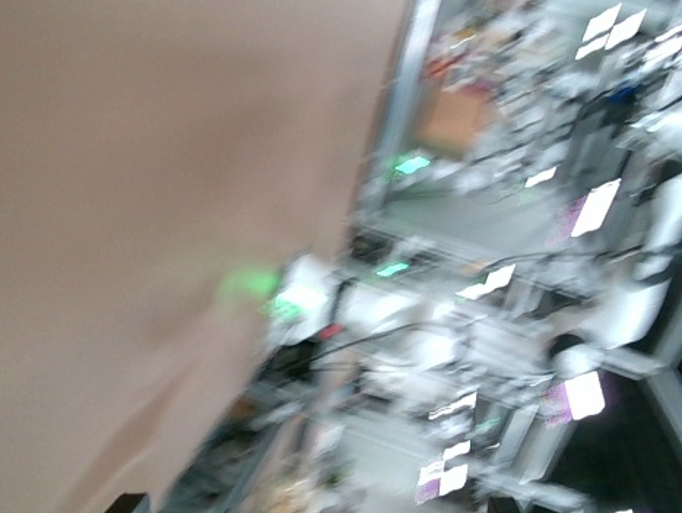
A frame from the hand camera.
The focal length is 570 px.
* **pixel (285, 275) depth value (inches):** 51.0
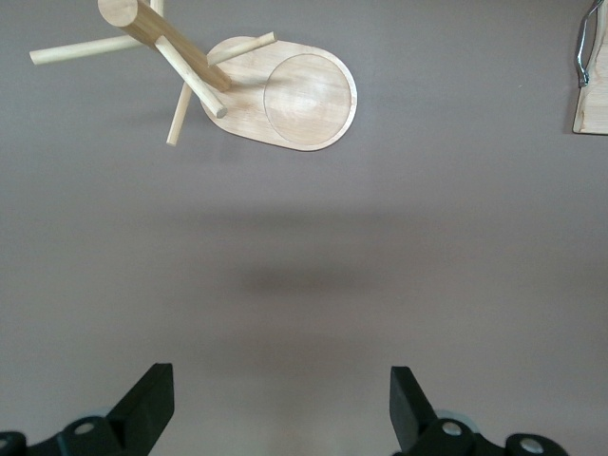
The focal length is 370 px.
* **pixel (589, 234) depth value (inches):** 21.8
